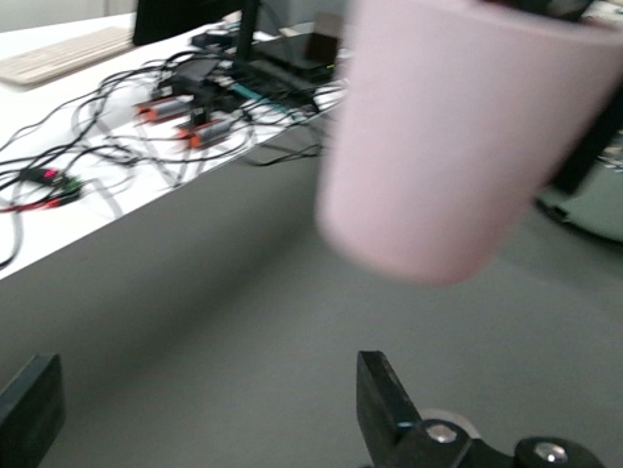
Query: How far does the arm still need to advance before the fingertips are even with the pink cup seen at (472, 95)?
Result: 12 millimetres
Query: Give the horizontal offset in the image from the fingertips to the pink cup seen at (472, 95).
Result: 86 millimetres right
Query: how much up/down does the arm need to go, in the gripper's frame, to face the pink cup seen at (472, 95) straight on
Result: 94 millimetres up
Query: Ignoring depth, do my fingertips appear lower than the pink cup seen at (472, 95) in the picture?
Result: yes
